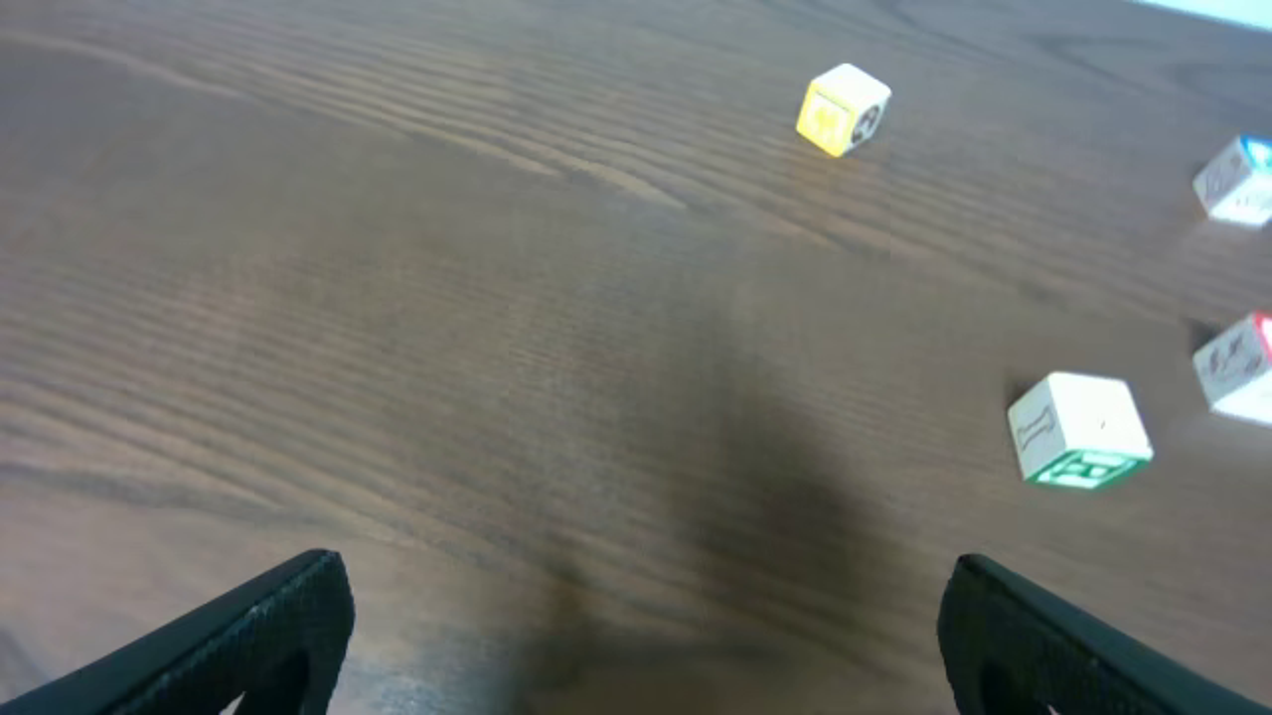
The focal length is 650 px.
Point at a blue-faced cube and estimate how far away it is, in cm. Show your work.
Pixel: (1235, 179)
Opposite edges: (1233, 142), (1233, 221)
Size in pixels = 221 − 142 = 79 px
True size ≈ 4.1 cm
Distance from the camera = focal length × true size / size in pixels = 650 × 4.1 / 79 = 33.7 cm
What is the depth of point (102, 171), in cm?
27.6
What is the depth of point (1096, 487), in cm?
24.3
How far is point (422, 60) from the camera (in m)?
0.345
